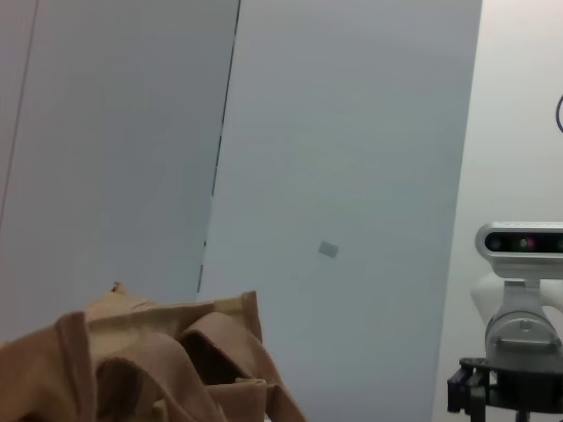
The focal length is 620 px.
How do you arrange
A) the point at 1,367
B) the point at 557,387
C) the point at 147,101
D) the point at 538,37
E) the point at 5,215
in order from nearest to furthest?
the point at 1,367 < the point at 557,387 < the point at 5,215 < the point at 147,101 < the point at 538,37

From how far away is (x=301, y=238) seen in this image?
0.940 meters

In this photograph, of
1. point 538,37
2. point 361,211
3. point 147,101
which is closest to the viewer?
point 147,101

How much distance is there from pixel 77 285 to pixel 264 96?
1.335 ft

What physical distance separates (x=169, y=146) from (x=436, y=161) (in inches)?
15.14

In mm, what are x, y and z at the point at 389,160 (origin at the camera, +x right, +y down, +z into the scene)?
(161, -75, 925)

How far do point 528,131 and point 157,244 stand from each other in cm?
114.4

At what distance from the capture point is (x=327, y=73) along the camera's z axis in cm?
94.3

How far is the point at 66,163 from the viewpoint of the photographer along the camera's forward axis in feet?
2.245

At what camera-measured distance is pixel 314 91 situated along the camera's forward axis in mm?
945

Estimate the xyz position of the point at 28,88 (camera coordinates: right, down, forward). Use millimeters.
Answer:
(-249, -121, 627)

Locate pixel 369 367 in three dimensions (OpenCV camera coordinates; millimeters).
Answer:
(128, 228, 911)

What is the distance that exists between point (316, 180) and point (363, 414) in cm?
34.9

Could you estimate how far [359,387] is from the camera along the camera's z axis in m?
0.910

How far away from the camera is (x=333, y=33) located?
94.4cm

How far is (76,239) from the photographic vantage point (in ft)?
2.332

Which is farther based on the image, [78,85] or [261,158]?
[261,158]

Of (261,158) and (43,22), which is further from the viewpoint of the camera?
(261,158)

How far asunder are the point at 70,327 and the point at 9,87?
42.8 centimetres

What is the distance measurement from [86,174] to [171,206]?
173mm

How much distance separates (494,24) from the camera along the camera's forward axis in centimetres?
164.2

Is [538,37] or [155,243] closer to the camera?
[155,243]

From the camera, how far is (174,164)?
2.837ft
